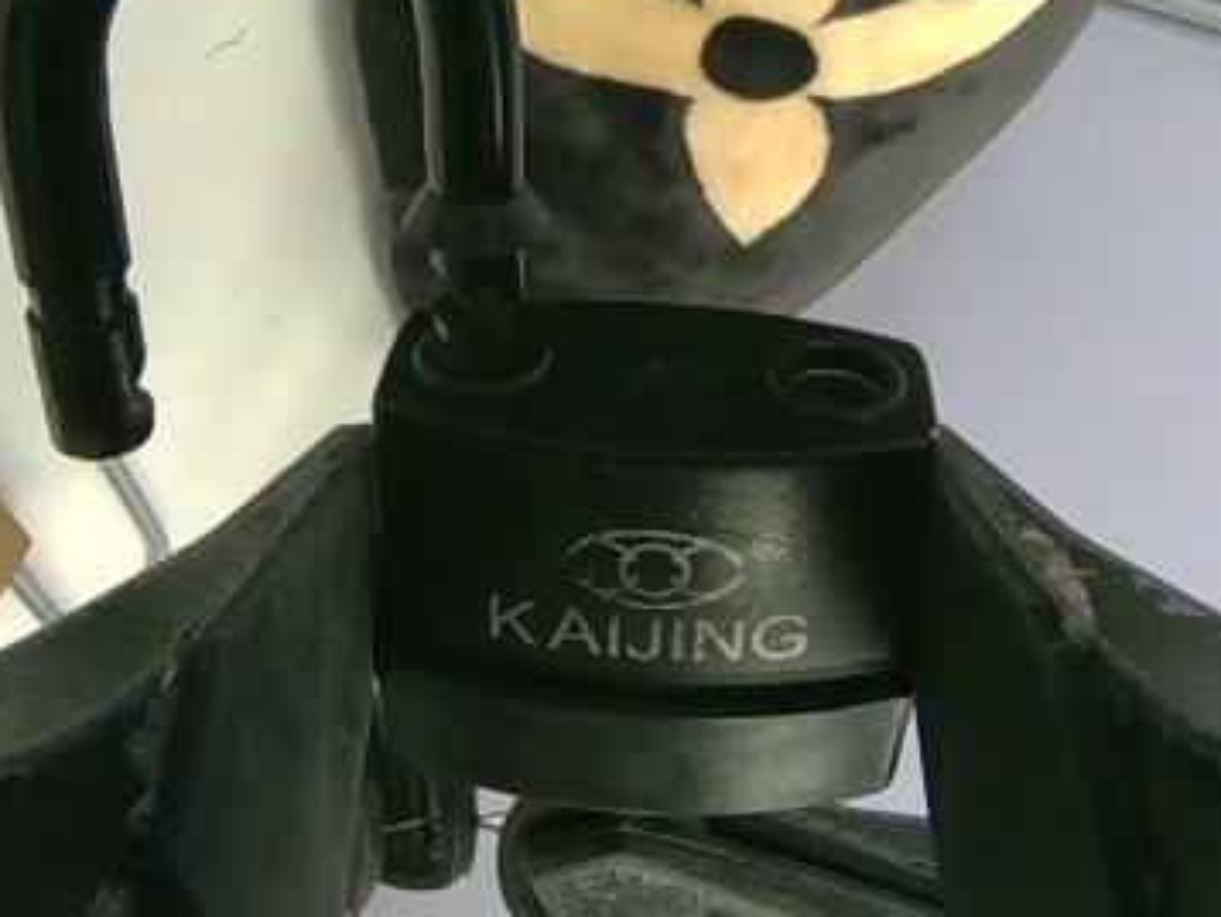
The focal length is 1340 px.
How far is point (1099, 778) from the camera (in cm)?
7.8
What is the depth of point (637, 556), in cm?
12.6
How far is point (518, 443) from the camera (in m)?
0.125
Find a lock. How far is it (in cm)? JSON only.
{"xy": [648, 545], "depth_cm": 12.5}
